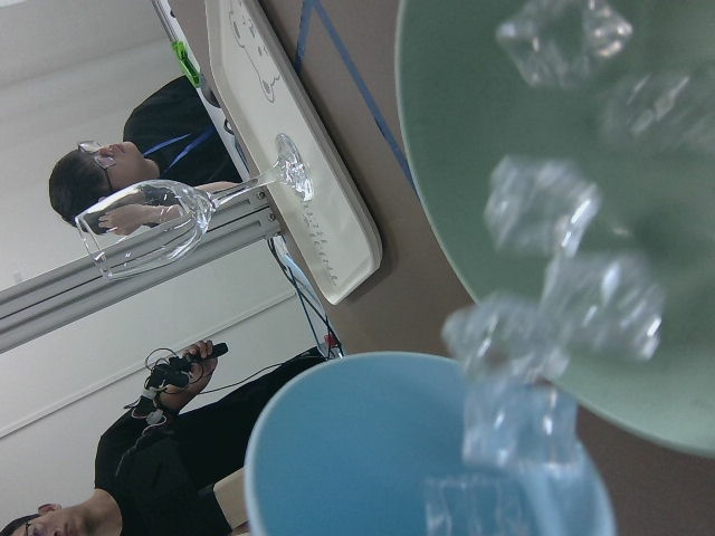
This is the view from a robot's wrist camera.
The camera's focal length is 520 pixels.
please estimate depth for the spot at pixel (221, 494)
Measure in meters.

approximately 1.16 meters

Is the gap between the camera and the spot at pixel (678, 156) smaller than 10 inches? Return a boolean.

true

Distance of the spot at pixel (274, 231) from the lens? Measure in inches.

approximately 27 inches

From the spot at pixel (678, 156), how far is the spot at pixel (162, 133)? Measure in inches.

approximately 62 inches

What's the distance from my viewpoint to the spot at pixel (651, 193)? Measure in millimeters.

approximately 160 millimeters

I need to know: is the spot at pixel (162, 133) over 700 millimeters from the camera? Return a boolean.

true

